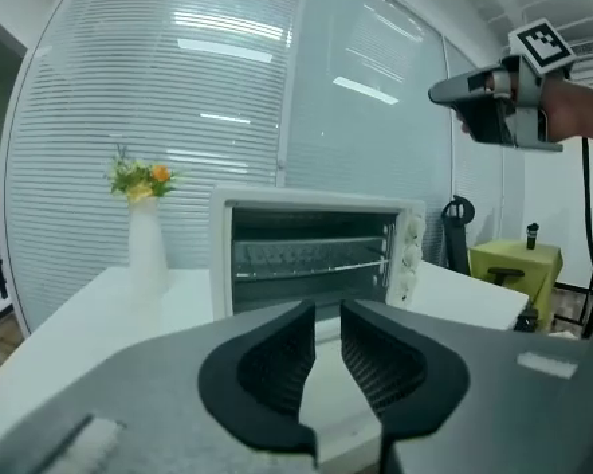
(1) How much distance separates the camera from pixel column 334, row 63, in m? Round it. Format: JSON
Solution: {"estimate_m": 0.64}
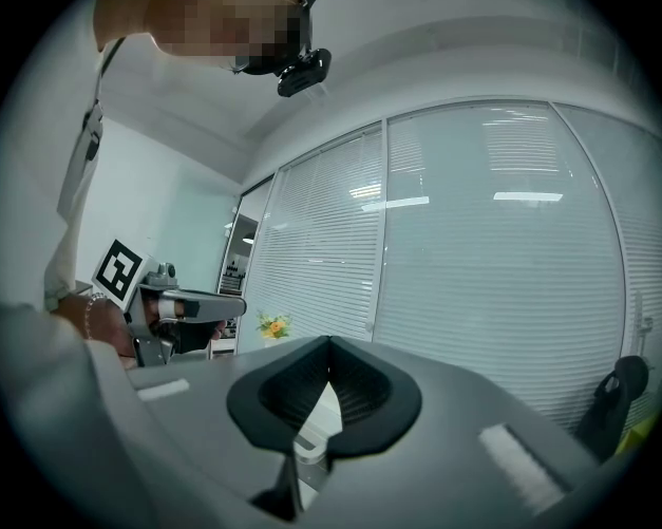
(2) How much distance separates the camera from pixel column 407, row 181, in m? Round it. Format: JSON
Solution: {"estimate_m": 0.62}
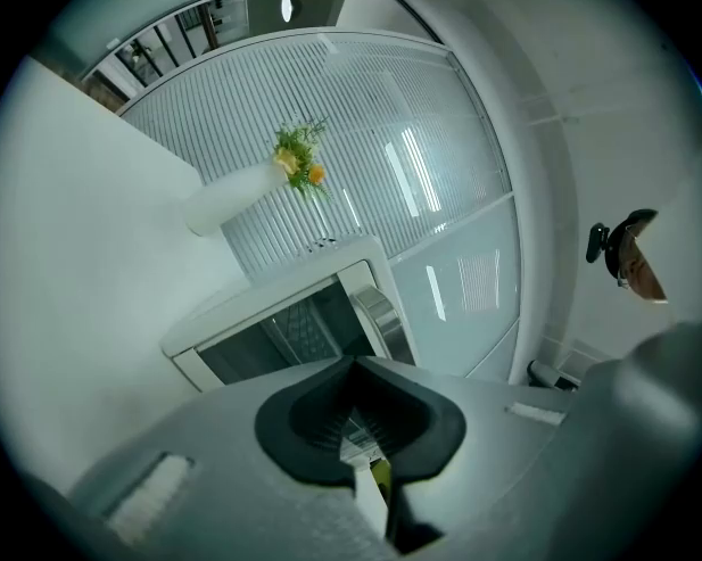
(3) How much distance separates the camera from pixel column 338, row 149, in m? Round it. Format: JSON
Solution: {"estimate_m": 0.49}
